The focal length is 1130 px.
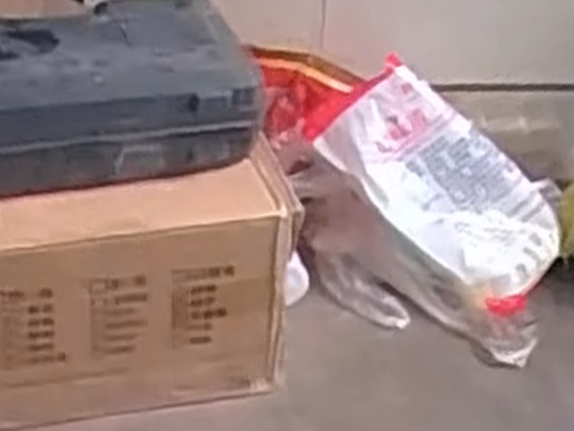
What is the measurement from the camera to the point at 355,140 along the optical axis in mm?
1246

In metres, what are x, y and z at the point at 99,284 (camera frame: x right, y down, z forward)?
(-0.161, 0.059, 1.006)

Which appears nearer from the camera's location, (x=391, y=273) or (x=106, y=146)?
(x=106, y=146)

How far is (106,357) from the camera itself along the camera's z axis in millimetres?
1068

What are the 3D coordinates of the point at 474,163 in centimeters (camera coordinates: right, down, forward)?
(21.5, -6.0, 128.2)

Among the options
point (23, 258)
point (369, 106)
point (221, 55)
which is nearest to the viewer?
point (23, 258)

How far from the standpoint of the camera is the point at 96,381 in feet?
3.54

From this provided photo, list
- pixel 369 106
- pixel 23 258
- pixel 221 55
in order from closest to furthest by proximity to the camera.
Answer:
pixel 23 258 → pixel 221 55 → pixel 369 106

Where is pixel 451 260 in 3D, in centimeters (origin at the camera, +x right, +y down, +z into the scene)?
(18.3, 5.0, 125.3)

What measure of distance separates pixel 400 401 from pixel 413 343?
93 millimetres

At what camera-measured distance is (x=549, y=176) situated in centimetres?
148.7

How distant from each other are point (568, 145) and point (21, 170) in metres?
0.77

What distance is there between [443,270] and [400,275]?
0.06 metres

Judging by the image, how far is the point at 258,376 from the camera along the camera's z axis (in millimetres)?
1132

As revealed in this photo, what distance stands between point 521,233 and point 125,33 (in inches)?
20.44

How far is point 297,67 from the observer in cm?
136.9

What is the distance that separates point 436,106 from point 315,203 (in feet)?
0.58

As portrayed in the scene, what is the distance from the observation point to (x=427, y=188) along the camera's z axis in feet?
4.13

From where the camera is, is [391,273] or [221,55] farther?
[391,273]

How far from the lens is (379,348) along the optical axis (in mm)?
1250

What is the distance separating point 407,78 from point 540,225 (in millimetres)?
234

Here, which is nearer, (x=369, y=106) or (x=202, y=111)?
(x=202, y=111)

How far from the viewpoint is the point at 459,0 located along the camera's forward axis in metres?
1.36
